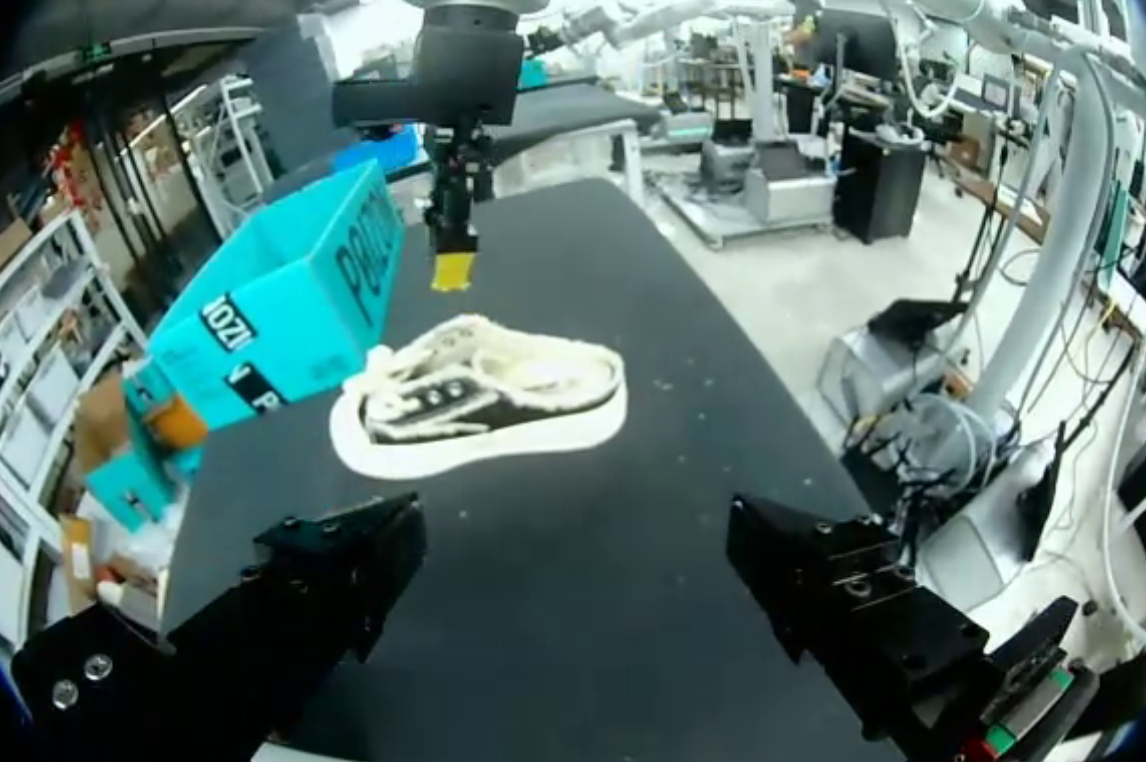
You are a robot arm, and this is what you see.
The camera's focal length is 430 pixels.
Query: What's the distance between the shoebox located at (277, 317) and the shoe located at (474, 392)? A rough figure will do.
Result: 255mm.
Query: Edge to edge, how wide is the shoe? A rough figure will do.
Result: 114mm.
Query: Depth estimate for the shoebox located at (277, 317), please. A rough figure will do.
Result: 357mm.
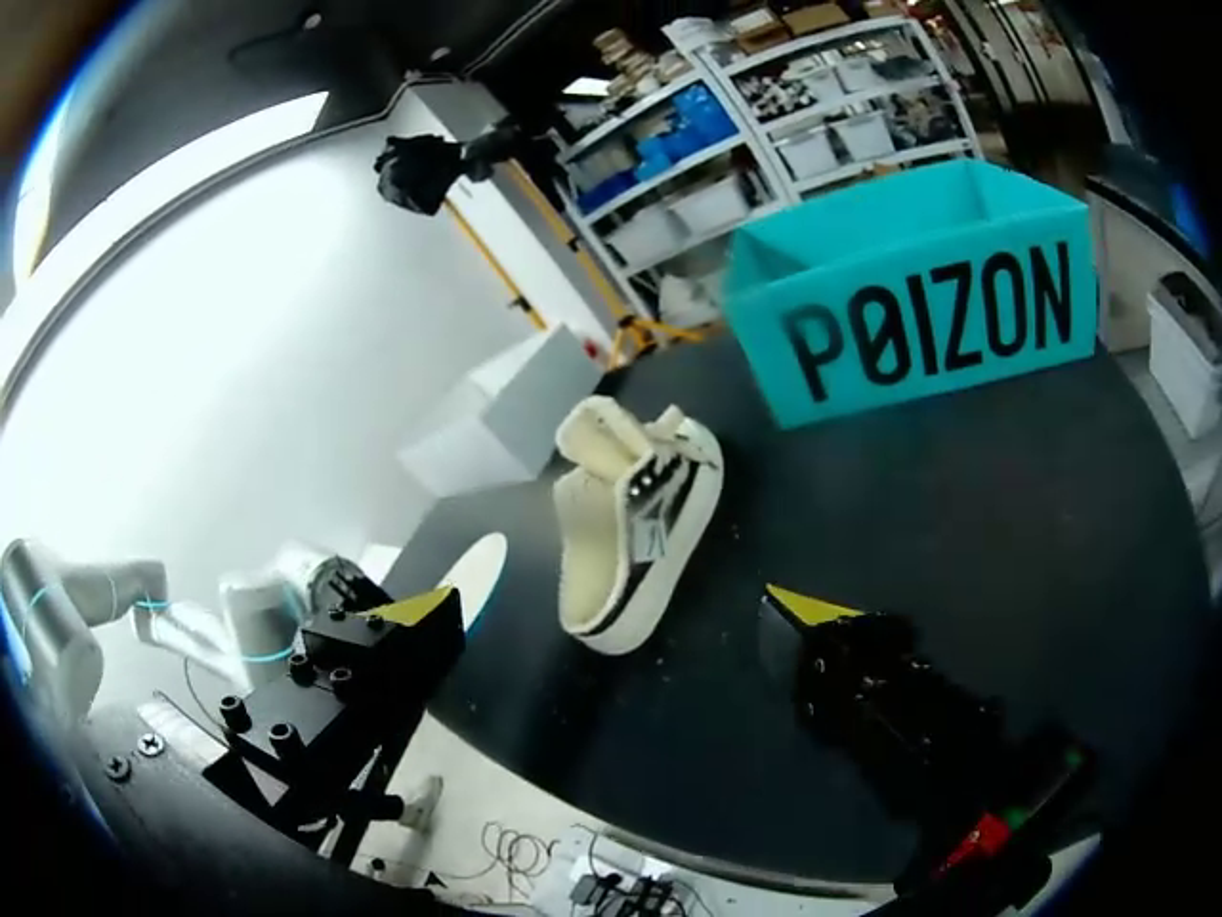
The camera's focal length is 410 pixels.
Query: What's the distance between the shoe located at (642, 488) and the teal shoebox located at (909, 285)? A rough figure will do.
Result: 285mm.
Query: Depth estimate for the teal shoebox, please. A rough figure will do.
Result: 238mm.
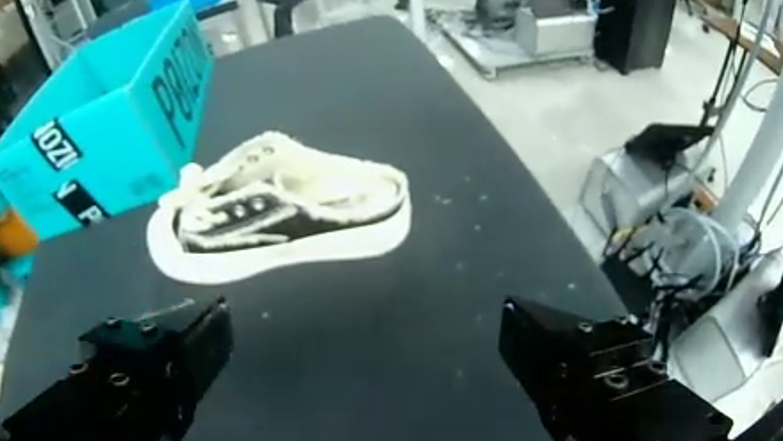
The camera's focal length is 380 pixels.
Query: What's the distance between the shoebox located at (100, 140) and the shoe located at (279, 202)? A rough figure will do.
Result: 259mm.
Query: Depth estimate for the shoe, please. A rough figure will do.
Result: 279mm.
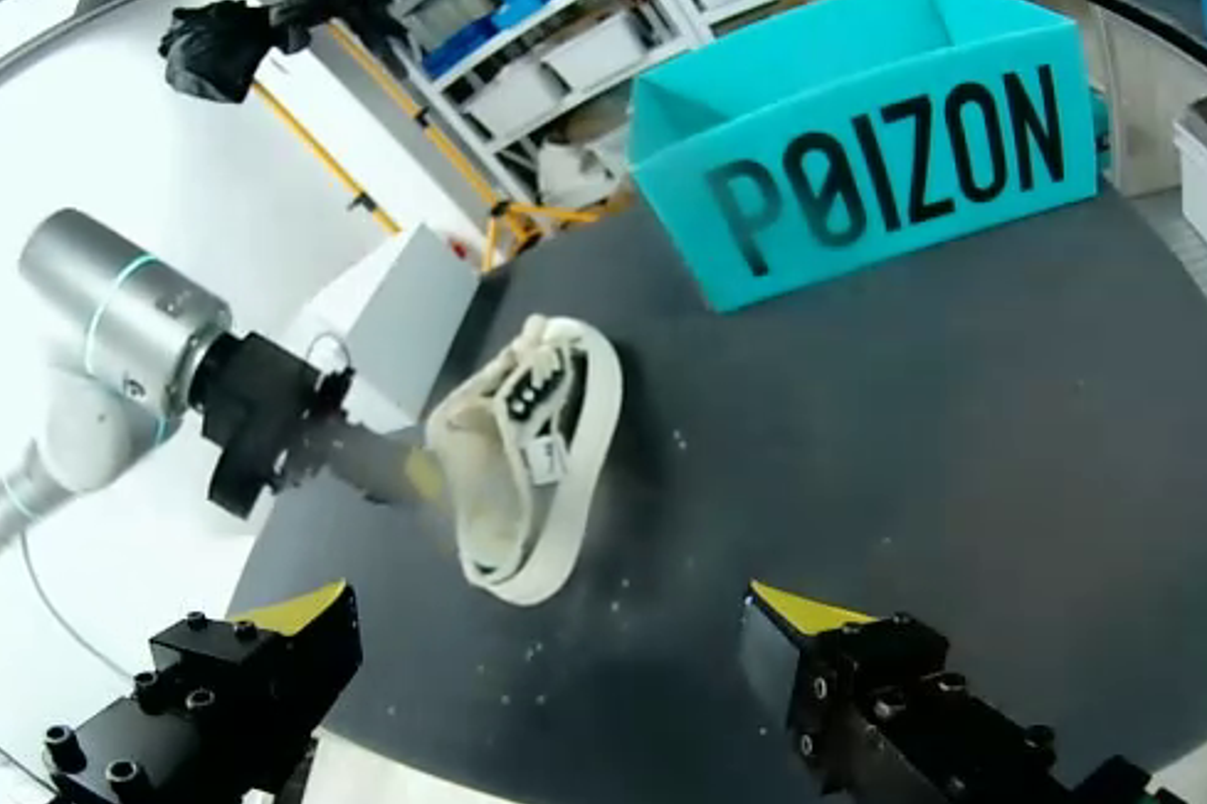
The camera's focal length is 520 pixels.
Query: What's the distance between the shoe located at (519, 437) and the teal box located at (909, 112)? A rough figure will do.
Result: 366mm.
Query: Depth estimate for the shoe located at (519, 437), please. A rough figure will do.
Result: 368mm.
